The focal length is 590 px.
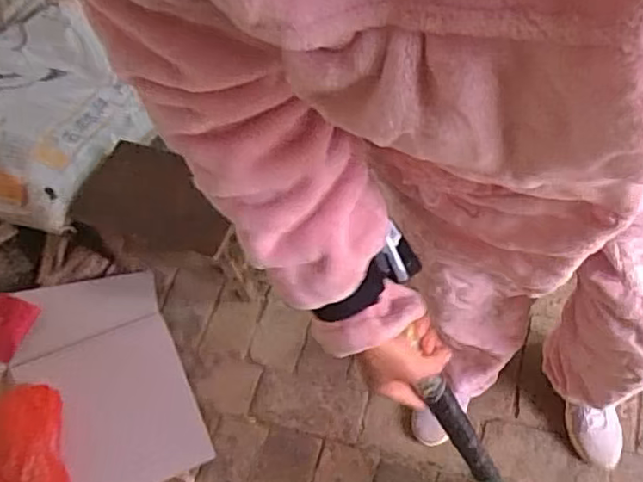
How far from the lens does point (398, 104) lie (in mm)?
227

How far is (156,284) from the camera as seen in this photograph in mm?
1375

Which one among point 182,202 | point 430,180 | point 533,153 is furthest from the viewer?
point 182,202

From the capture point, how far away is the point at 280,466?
1162 mm

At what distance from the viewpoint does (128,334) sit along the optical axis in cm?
134.7

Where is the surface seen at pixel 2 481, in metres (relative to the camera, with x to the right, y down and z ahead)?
(-0.553, 0.424, 1.079)

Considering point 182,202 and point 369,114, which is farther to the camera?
point 182,202

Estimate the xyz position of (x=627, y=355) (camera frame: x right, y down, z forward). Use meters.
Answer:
(0.354, 0.133, 0.640)

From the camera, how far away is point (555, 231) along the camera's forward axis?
1.329 feet

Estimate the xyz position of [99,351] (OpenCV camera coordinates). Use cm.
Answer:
(-46.3, 23.8, 129.6)

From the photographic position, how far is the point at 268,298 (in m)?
1.340

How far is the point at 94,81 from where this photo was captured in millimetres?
1395

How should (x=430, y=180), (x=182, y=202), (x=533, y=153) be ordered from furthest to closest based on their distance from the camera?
(x=182, y=202), (x=430, y=180), (x=533, y=153)

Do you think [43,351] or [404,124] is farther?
[43,351]

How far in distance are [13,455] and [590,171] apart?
3.819ft

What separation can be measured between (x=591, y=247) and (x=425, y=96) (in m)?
0.233

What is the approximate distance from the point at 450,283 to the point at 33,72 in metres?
1.088

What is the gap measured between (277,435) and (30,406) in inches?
18.03

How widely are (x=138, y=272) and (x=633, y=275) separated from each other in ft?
3.757

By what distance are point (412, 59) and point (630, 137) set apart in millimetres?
80

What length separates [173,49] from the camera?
0.302 metres

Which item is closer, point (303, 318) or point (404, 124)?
point (404, 124)

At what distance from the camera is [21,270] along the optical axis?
140.1 centimetres
